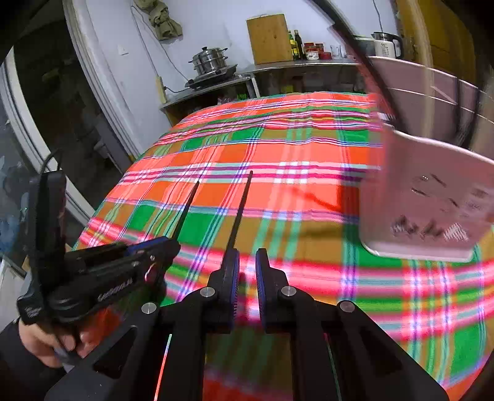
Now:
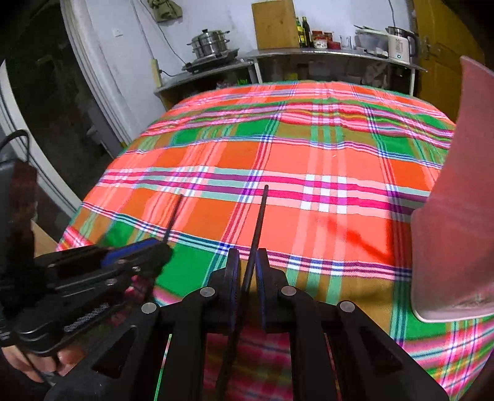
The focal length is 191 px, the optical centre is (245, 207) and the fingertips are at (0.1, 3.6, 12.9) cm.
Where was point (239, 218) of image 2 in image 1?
[232, 192]
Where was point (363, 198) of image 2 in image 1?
[321, 173]
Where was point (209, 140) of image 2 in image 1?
[211, 145]
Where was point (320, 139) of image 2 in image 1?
[293, 138]
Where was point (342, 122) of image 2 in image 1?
[313, 124]
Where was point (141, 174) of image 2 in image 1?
[158, 172]
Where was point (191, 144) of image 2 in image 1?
[197, 148]
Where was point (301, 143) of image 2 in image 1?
[279, 142]
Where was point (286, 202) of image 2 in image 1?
[264, 180]
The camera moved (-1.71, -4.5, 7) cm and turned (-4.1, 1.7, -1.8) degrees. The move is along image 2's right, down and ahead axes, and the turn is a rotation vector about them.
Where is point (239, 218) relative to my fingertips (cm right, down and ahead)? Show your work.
Match in image 1: (232, 192)
Lens distortion: small
Without the rotation = (232, 192) rotated by (4.1, -1.7, 1.8) degrees = (227, 178)
Parallax in y = 178 - 218 = -40 px
Pixels from centre = 178 - 207 = -29 px
Depth = (focal length * move down - pixels from centre * move ahead) / parallax = (191 * (-4.5) - (-29) * 7) / (-40) = (-859.5 - (-203)) / (-40) = -656.5 / (-40) = 16.4 cm
Right of the camera = (x - centre x) * depth / focal length = (239 - 245) * 16.4 / 191 = -0.5 cm
Down from the camera = (y - centre y) * depth / focal length = (218 - 207) * 16.4 / 191 = 0.9 cm
From the fingertips = (right, down, depth) - fingertips = (-0.5, 0.9, 16.4) - (0.1, 3.6, 12.9) = (-0.6, -2.7, 3.5) cm
Between the fingers? no
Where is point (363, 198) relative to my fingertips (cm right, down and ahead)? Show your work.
Match in image 1: (321, 173)
Lens distortion: too large to triangulate
Depth by eye ≈ 14.2 cm
Right of the camera ≈ 10.3 cm
Down from the camera ≈ -0.8 cm
From the fingertips = (right, down, depth) - fingertips = (10.3, -0.8, 14.2) - (0.1, 3.6, 12.9) = (10.2, -4.4, 1.3) cm
Between the fingers? no
